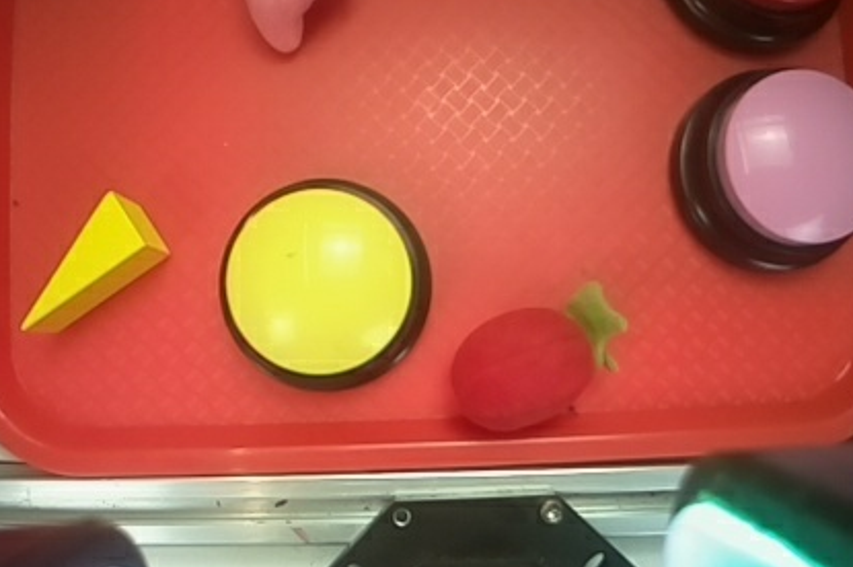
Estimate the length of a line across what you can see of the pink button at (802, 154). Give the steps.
Real size ≈ 7.0 cm
Edges: (802, 70), (802, 243)
Apparent size = 243 - 70 = 173 px
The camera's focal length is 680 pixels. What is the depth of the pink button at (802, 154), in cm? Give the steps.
Depth = focal length × real size / apparent size = 680 × 7.0 / 173 = 27.5 cm
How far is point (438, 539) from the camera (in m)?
0.27
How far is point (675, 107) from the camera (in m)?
0.30
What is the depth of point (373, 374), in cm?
27.5
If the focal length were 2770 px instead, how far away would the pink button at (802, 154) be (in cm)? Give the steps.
Depth = focal length × real size / apparent size = 2770 × 7.0 / 173 = 112.1 cm
